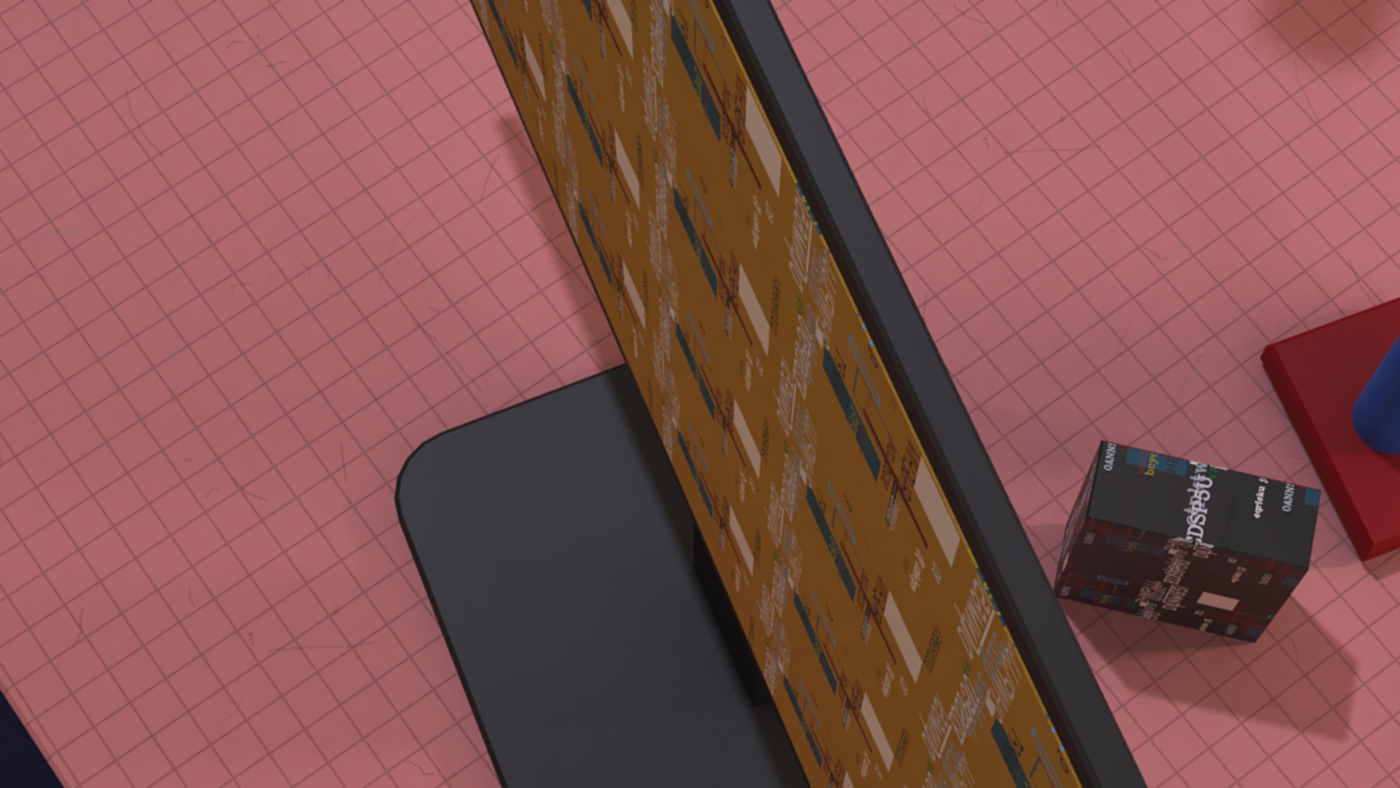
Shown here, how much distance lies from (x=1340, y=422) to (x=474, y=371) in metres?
0.314

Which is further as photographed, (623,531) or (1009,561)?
(623,531)

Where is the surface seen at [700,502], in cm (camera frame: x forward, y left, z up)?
(74.6, 0.0, -3.2)

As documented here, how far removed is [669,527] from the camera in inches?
35.90

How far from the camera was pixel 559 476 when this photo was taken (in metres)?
0.919

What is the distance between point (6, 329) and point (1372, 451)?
1.641 ft

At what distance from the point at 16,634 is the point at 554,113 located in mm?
308

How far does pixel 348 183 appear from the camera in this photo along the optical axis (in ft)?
3.191

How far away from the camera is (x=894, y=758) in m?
0.584

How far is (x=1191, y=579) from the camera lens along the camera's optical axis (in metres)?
0.862

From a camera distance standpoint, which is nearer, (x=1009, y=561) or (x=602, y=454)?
(x=1009, y=561)

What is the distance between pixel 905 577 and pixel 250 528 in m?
0.471

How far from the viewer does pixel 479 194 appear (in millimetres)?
971

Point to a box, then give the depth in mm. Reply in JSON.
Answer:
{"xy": [1186, 542], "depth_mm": 831}

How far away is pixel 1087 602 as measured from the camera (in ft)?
2.984

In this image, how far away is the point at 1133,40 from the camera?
996 mm

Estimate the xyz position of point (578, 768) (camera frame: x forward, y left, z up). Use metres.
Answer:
(0.880, 0.042, -0.128)

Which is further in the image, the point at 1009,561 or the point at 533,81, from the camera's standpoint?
the point at 533,81
